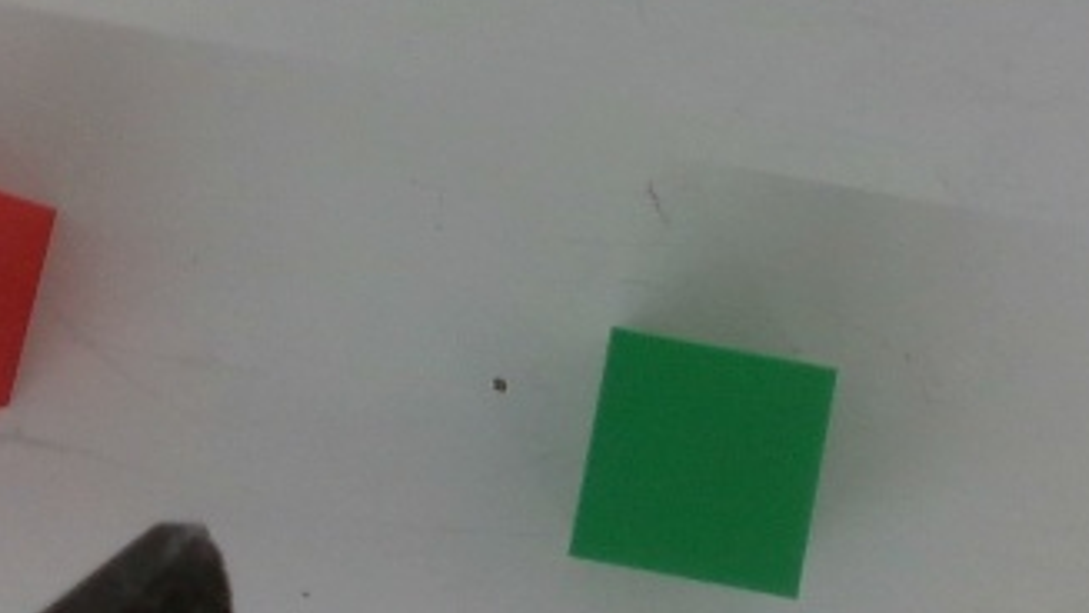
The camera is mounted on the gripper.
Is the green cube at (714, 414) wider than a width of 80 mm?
nope
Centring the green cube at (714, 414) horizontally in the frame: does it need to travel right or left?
left
